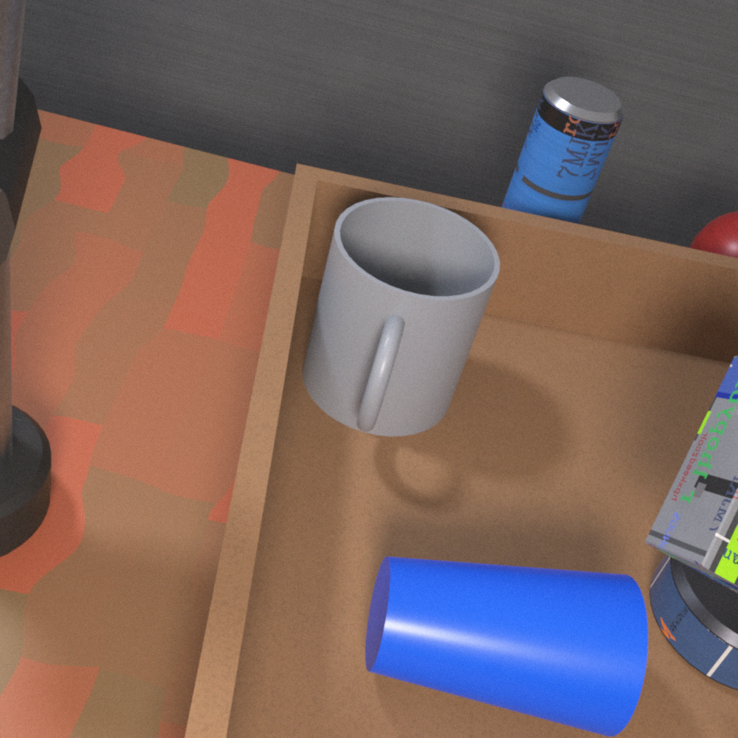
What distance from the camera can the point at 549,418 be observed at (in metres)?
0.619

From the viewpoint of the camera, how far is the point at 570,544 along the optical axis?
1.798 feet

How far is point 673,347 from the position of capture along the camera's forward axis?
0.694 meters

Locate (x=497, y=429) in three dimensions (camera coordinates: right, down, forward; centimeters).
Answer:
(7.4, 3.5, 60.2)

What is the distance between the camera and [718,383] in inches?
26.82

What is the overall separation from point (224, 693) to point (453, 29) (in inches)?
30.04

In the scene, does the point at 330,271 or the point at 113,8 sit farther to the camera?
the point at 113,8

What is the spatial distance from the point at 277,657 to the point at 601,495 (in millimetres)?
215

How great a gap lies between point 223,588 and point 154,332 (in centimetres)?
24.5

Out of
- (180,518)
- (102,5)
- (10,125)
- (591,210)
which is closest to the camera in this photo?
(10,125)

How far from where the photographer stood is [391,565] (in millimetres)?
438

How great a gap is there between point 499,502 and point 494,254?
13.3 cm

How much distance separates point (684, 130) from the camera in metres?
1.016

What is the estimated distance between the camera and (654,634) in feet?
1.692

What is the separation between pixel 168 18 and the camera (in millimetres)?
1006

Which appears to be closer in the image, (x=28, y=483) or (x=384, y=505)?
(x=28, y=483)

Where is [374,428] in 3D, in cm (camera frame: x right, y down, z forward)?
(0.3, 3.3, 57.4)
